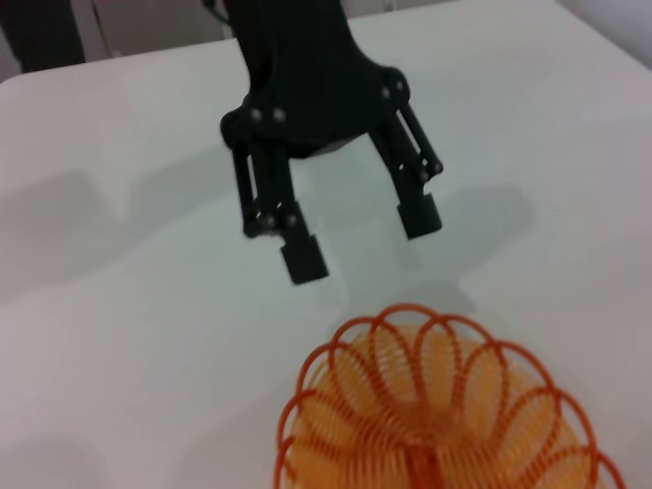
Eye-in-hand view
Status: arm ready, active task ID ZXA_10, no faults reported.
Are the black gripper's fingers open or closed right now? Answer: They're open.
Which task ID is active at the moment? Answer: The active task ID is ZXA_10.
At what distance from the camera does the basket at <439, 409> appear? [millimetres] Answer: The basket at <439, 409> sits about 309 millimetres away.
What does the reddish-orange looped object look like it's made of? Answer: Plastic, by the look of it.
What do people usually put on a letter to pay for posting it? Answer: A postage stamp.
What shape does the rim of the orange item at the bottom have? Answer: It has a rounded, scalloped rim made of overlapping loops, a bit like flower petals.
